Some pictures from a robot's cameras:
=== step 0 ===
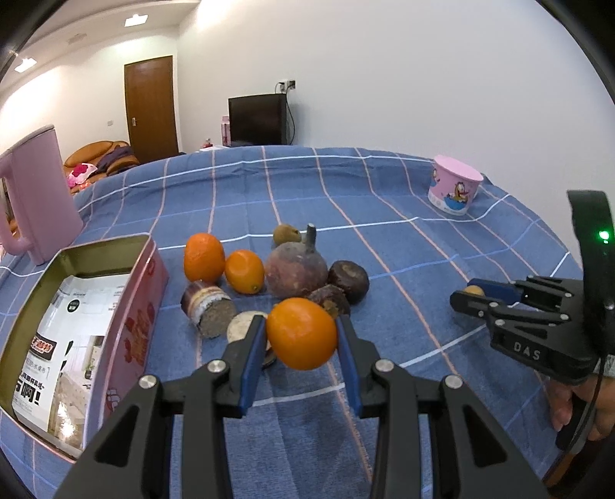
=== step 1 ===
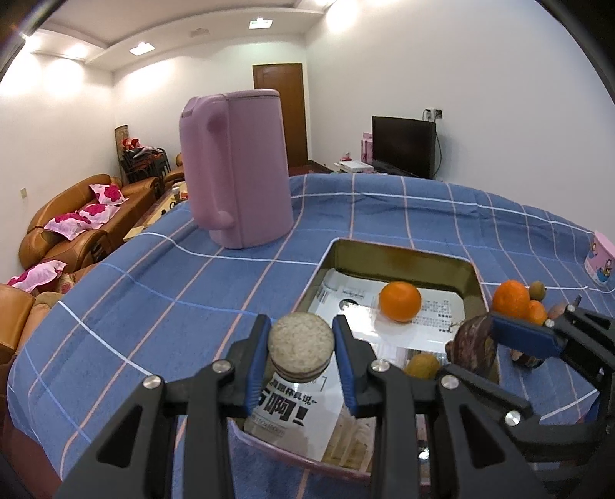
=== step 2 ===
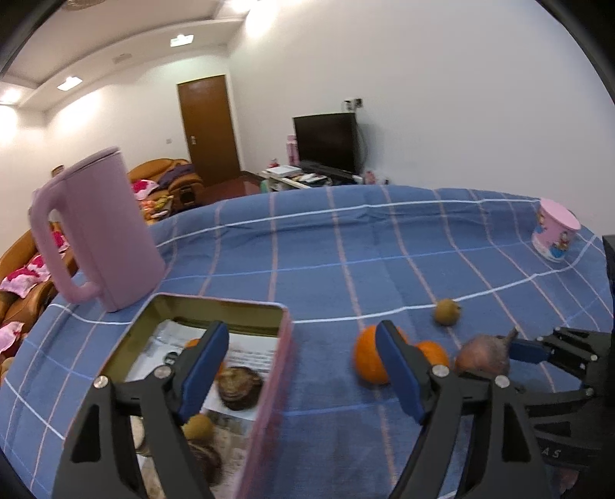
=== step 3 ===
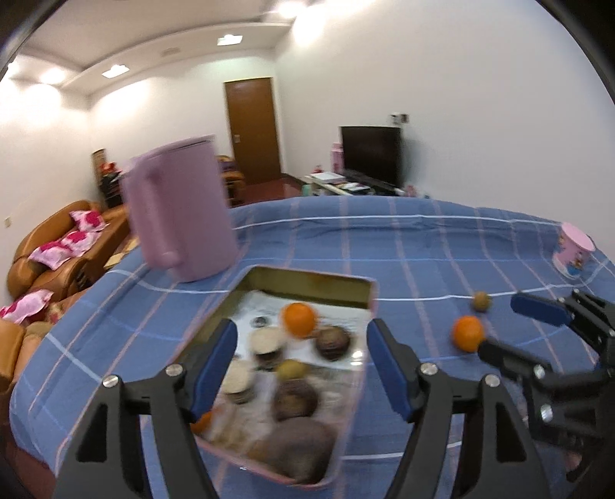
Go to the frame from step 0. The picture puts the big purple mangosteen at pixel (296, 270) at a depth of 17 cm.
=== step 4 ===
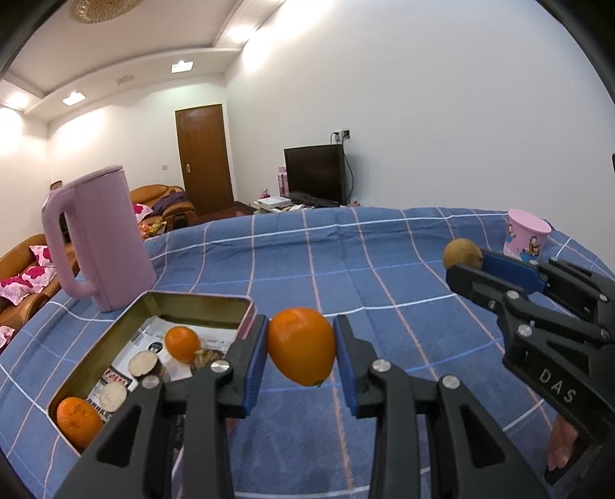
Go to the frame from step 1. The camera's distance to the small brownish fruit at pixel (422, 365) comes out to 14 cm.
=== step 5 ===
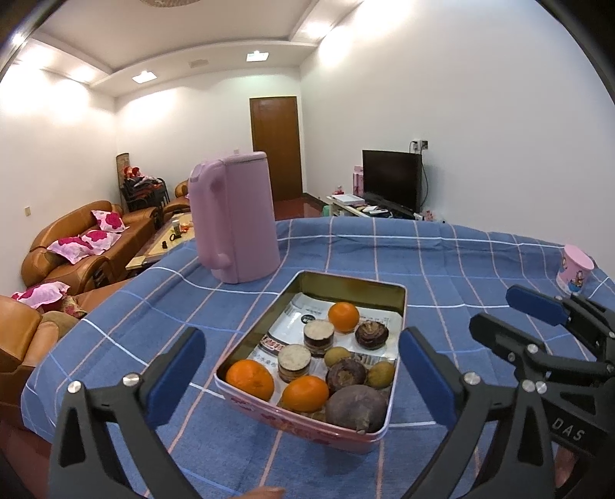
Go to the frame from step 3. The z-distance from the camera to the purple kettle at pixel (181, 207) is 29 cm.
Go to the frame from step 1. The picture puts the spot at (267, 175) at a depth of 30 cm.
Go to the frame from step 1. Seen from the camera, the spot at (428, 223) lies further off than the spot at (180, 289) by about 9 cm.
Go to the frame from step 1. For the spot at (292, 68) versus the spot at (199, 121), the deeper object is the spot at (292, 68).
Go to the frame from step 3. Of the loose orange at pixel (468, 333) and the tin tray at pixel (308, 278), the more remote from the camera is the tin tray.
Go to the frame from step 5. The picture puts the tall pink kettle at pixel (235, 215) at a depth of 35 cm.
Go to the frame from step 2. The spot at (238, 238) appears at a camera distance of 34 cm.
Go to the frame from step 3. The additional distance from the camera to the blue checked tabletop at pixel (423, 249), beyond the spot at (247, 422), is 19 cm.
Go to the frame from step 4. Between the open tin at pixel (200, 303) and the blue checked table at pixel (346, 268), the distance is 21 cm.
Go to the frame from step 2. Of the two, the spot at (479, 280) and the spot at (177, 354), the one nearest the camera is the spot at (177, 354).
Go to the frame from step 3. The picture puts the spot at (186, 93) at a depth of 290 cm.
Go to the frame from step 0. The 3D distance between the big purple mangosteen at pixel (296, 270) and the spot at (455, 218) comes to 33 cm.
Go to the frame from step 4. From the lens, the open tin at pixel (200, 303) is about 23 cm away.
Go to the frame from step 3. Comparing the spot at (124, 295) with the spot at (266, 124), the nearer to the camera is the spot at (124, 295).
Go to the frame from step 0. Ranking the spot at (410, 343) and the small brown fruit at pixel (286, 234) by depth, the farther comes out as the small brown fruit at pixel (286, 234).
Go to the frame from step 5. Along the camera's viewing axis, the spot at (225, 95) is 326 cm out.
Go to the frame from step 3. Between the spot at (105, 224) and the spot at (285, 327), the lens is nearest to the spot at (285, 327).
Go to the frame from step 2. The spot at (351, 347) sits 19 cm from the camera.
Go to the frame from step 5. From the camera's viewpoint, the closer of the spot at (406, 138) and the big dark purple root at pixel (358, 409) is the big dark purple root at pixel (358, 409).
